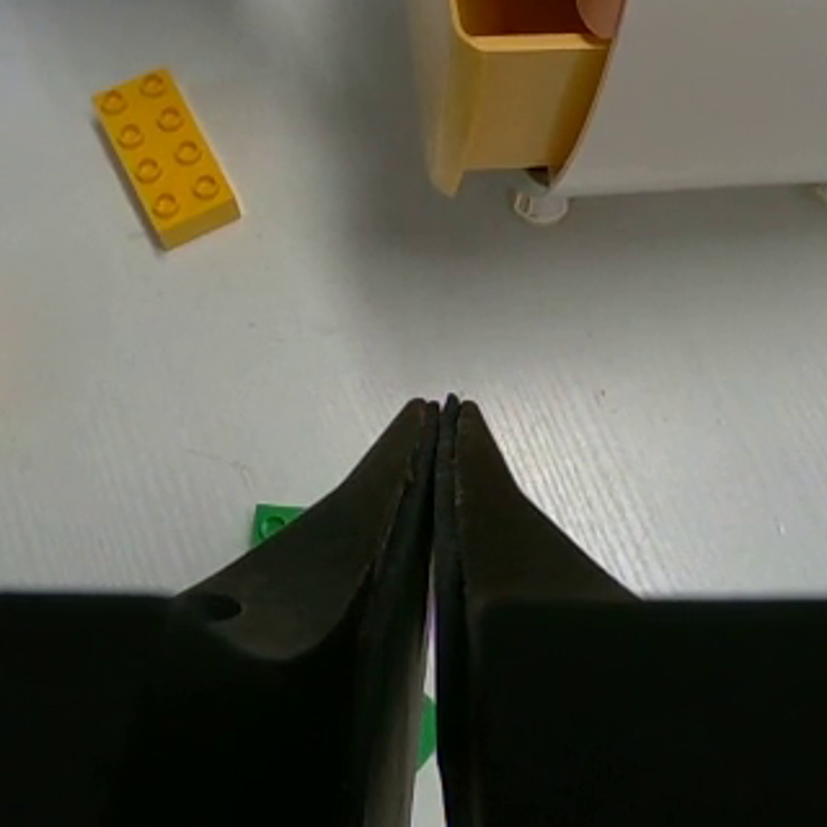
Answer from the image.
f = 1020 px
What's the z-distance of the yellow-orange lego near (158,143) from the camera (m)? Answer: 0.380 m.
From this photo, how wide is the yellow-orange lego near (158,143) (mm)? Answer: 32 mm.
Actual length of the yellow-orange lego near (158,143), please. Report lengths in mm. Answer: 65 mm.
